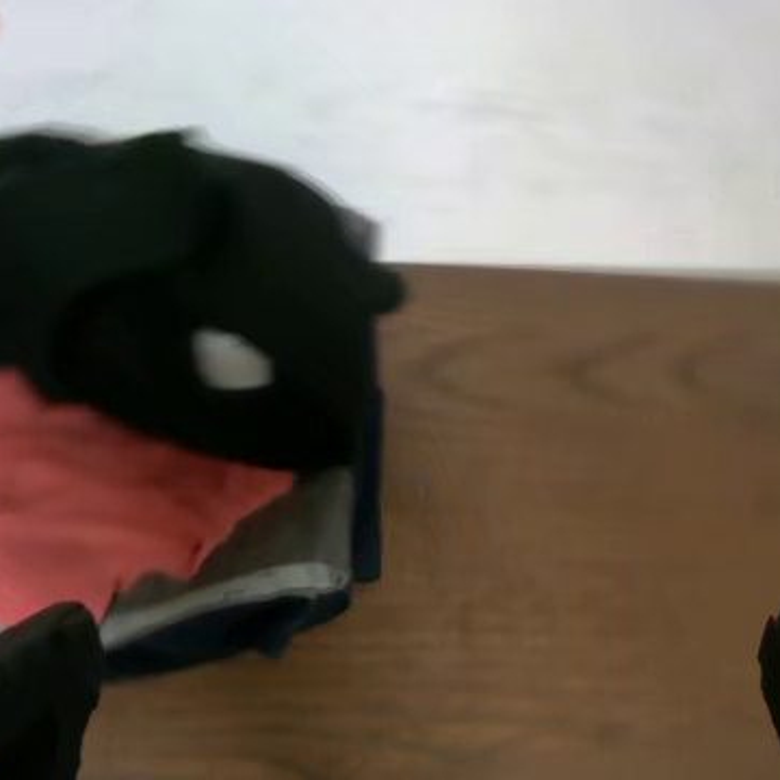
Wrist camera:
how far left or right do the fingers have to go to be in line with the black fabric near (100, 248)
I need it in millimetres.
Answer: 118 millimetres left.
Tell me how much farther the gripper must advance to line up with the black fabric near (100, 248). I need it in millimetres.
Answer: 174 millimetres.
